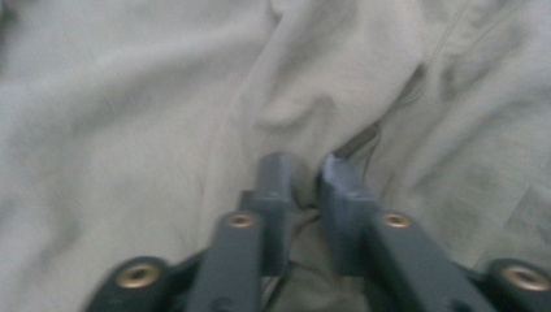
Question: What distance is there between point (x=399, y=146) and point (x=59, y=259)? (Unit: cm)
Answer: Around 14.4 centimeters, point to point.

Question: Does point (x=59, y=259) appear deeper in the image than point (x=13, y=95)? (Y/N)
Answer: N

Question: If I'm looking through this camera, how far away is point (x=393, y=147)? (Unit: cm)
Answer: It's roughly 11.2 centimeters from the lens.

Question: Depth estimate for point (x=25, y=282), please. (Unit: cm)
Answer: I'd estimate 12.9 centimeters.

Question: Need depth of point (x=168, y=148) from the camera. (Unit: cm)
Answer: 12.1 centimeters or so.

